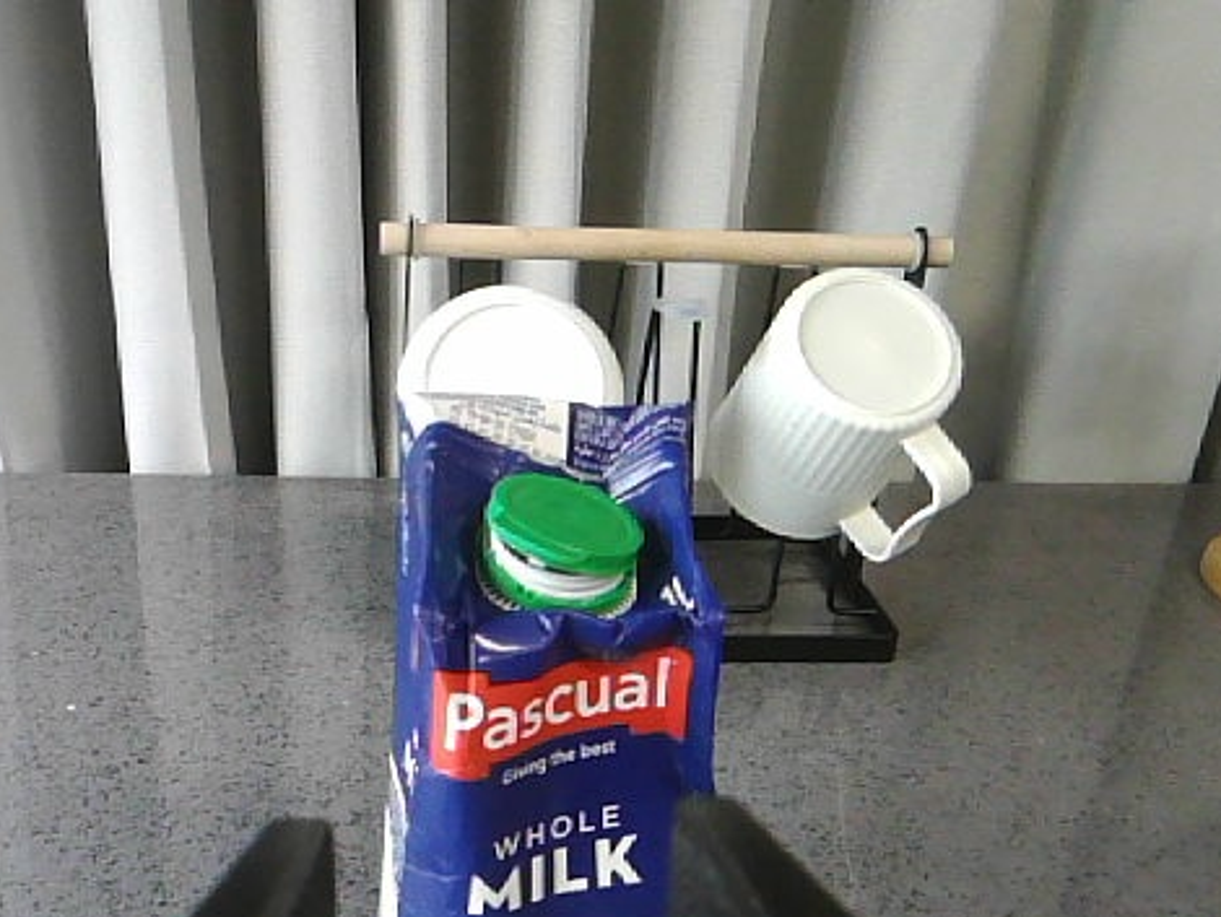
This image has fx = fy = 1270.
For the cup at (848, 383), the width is 9.8 centimeters.
